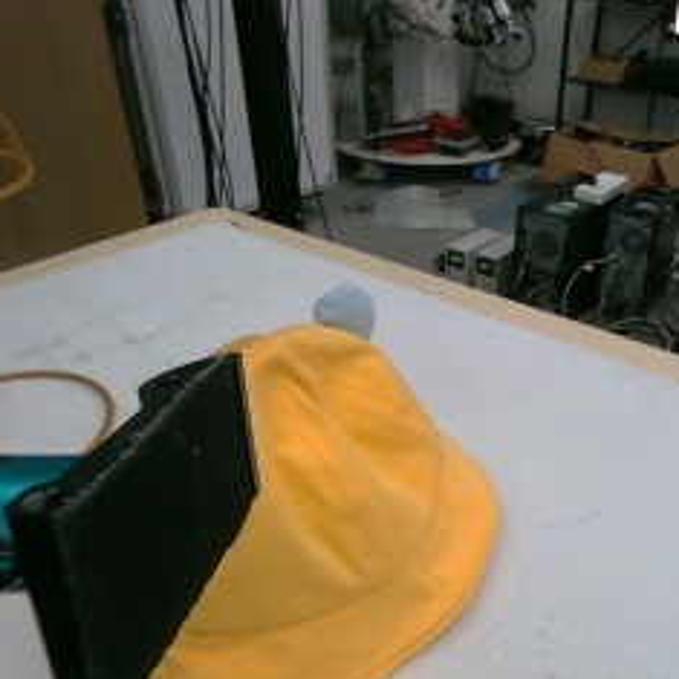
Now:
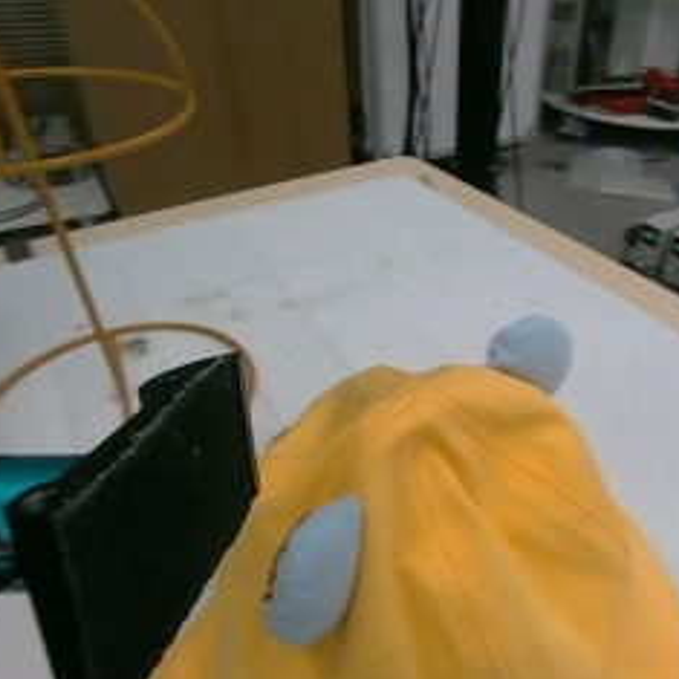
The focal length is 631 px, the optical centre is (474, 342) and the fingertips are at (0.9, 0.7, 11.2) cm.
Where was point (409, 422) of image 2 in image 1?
[264, 357]
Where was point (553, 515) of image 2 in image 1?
[377, 412]
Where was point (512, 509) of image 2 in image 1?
[349, 414]
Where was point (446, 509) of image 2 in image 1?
[301, 414]
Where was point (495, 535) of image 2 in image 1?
[339, 430]
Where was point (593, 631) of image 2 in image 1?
[421, 486]
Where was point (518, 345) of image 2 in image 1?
[334, 305]
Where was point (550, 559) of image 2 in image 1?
[381, 443]
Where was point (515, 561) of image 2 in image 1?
[356, 446]
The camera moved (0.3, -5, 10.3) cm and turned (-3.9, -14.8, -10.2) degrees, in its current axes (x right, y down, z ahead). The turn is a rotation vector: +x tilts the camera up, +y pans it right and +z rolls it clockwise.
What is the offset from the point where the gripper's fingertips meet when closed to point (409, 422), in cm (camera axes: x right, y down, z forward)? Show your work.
In image 1: (264, 357)
Lens distortion: small
Corrected for the turn = (264, 357) rotated by (3.9, 14.8, 10.2) degrees = (438, 293)
Parallax in y = 293 - 422 = -129 px
Pixels from centre = 293 - 342 = -49 px
Depth = (focal length × move down - pixels from centre × move ahead) / parallax = (631 × (-5) - (-49) × 10.3) / (-129) = (-3155 - (-504.7)) / (-129) = -2650.3 / (-129) = 20.5 cm
Right of the camera = (x - centre x) × depth / focal length = (409 - 474) × 20.5 / 631 = -2.1 cm
Down from the camera = (y - centre y) × depth / focal length = (422 - 342) × 20.5 / 631 = 2.6 cm
Offset = (right, down, depth) - fingertips = (-2.1, 2.6, 20.5) - (0.9, 0.7, 11.2) = (-3.0, 1.9, 9.3) cm
Between the fingers? no
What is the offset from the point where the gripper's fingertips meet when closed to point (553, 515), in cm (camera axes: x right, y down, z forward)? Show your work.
In image 1: (377, 412)
Lens distortion: small
Corrected for the turn = (377, 412) rotated by (3.9, 14.8, 10.2) degrees = (533, 365)
Parallax in y = 365 - 515 = -150 px
Pixels from centre = 365 - 342 = 23 px
Depth = (focal length × move down - pixels from centre × move ahead) / parallax = (631 × (-5) - 23 × 10.3) / (-150) = (-3155 - 236.9) / (-150) = -3391.9 / (-150) = 22.6 cm
Right of the camera = (x - centre x) × depth / focal length = (553 - 474) × 22.6 / 631 = 2.8 cm
Down from the camera = (y - centre y) × depth / focal length = (515 - 342) × 22.6 / 631 = 6.2 cm
Offset = (right, down, depth) - fingertips = (2.8, 6.2, 22.6) - (0.9, 0.7, 11.2) = (1.9, 5.5, 11.4) cm
Between the fingers? no
